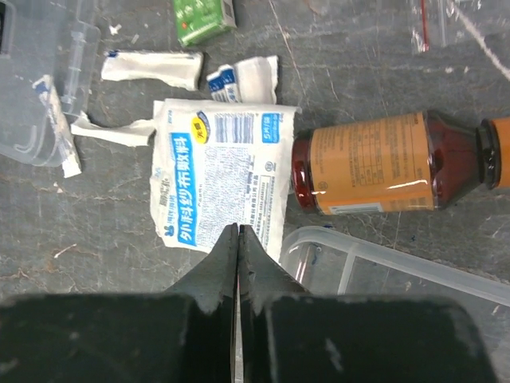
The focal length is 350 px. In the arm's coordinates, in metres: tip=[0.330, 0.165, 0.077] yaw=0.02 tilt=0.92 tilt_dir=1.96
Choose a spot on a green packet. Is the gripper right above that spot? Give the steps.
Green packet: at (209, 21)
Where the gripper would land: (266, 222)
Offset right in the image ≈ -0.041 m
Offset up in the image ≈ 0.115 m
Image right, in the arm's axes = (cos(yaw), sin(yaw)) = (cos(0.02), sin(0.02)) = (1.000, 0.020)
Image up, in the arm's axes = (-sin(yaw), cos(yaw)) = (-0.020, 1.000)
Move = offset right × image right + offset up × image up = -0.041 × (1.000, 0.020) + 0.115 × (-0.020, 1.000) = (-0.043, 0.114) m
Goal = tip + move = (0.330, 0.165) + (-0.043, 0.114) = (0.287, 0.279) m
Distance to move = √((-0.043)² + 0.114²) = 0.122 m
Lined up (within 0.02 m)? 0.122 ≥ 0.02, so no
